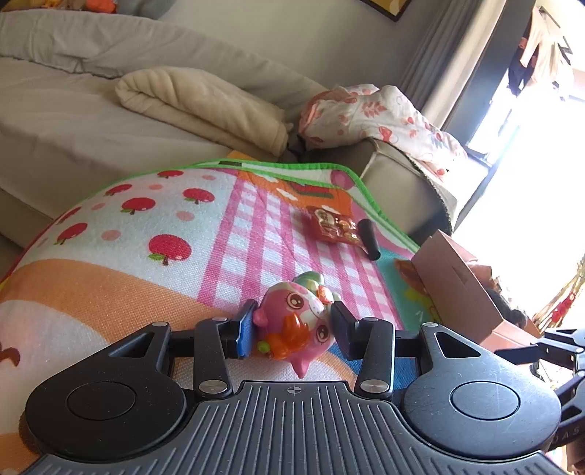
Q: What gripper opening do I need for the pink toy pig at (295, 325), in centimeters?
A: 4 cm, roughly.
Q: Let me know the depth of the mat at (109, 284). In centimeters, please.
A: The depth is 13 cm.
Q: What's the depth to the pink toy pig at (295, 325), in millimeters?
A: Around 119 mm.
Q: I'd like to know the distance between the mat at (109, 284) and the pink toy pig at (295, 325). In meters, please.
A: I'd say 0.11 m.
